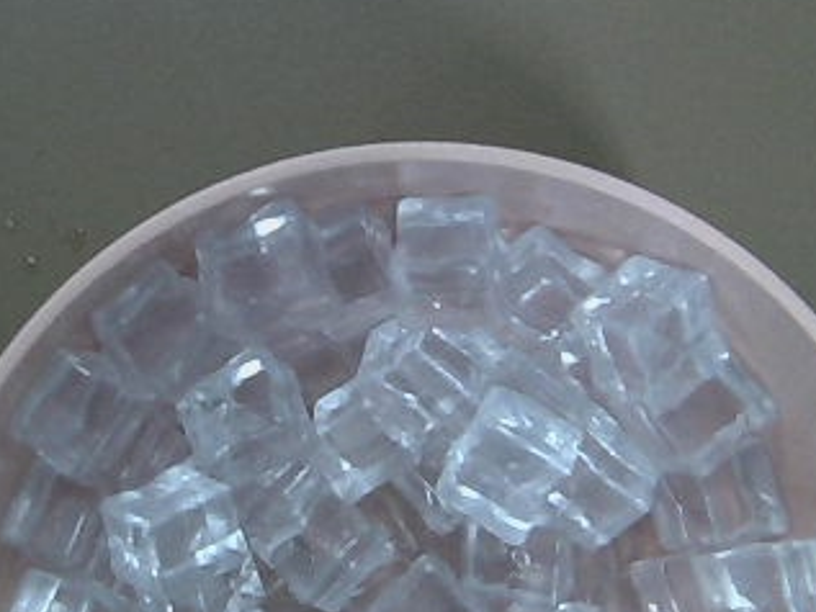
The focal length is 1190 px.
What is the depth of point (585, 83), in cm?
31.6
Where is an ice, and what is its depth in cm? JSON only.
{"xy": [176, 541], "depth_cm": 26.9}
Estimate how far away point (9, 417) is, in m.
0.241
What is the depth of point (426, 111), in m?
0.318
